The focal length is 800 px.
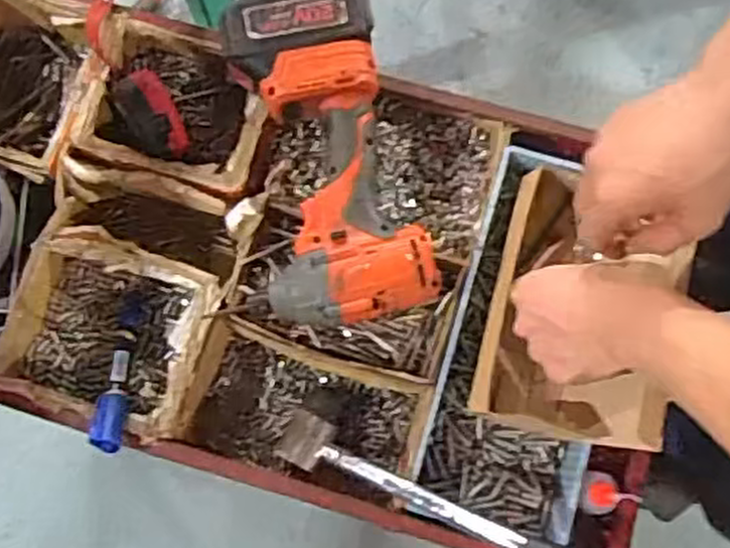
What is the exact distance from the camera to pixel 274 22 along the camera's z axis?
0.591m

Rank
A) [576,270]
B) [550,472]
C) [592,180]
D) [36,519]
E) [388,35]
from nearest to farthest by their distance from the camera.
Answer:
1. [592,180]
2. [576,270]
3. [550,472]
4. [36,519]
5. [388,35]

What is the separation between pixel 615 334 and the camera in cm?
53.6

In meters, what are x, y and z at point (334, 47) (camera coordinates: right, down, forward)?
(-0.023, -0.168, 0.594)

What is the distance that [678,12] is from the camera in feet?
4.645

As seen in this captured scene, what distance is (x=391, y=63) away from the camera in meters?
1.396

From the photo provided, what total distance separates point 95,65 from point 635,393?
50.4cm

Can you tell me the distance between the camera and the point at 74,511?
119.4 cm

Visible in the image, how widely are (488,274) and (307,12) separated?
10.09 inches

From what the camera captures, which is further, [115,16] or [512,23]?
[512,23]

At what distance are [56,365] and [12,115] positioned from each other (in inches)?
9.31

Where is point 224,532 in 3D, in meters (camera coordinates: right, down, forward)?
(-0.218, 0.399, 1.226)

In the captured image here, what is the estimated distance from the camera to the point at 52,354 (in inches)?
25.33

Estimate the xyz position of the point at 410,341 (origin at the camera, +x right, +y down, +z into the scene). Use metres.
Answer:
(0.036, 0.054, 0.639)

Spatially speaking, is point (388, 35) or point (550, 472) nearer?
point (550, 472)

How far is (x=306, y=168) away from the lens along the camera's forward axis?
686 millimetres

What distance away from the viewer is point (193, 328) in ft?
2.031

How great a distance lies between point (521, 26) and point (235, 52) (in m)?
0.937

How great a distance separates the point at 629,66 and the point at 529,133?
34.07 inches

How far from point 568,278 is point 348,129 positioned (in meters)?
0.196

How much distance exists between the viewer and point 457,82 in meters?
1.422

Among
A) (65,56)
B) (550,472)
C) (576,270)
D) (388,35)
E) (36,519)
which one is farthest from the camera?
(388,35)
